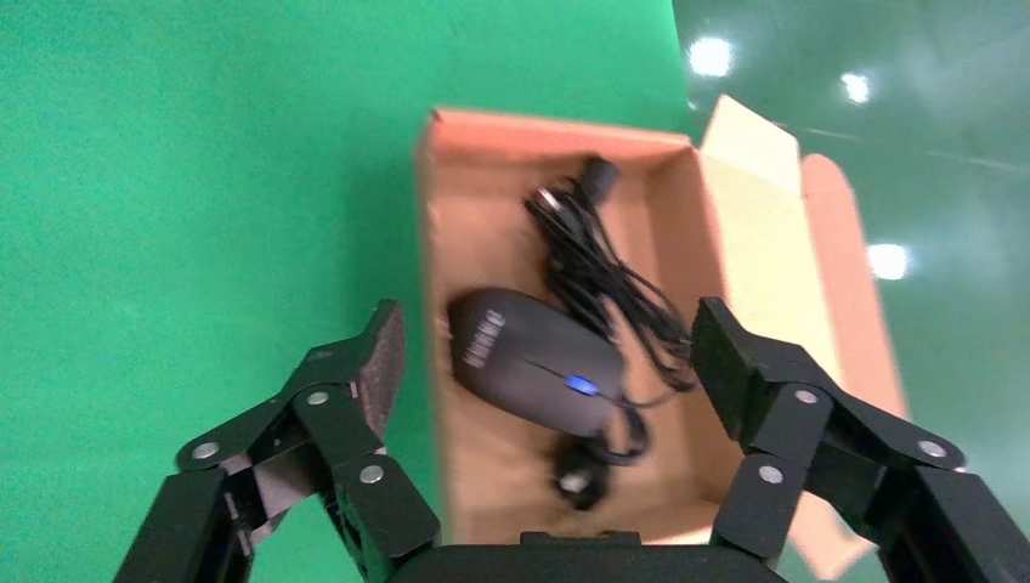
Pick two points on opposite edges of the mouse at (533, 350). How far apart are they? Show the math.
Actual span ≈ 6.2 cm
Endpoints: (507, 410), (552, 308)
Span in the image = √((552 - 507)² + (410 - 308)²) = 111 px
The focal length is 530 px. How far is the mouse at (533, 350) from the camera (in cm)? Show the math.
Depth = focal length × actual span / span in the image = 530 × 6.2 / 111 = 29.6 cm
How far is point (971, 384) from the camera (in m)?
0.499
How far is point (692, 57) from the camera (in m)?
0.447
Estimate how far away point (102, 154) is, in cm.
25.8
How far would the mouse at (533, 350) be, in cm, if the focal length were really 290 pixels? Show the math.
Depth = focal length × actual span / span in the image = 290 × 6.2 / 111 = 16.2 cm
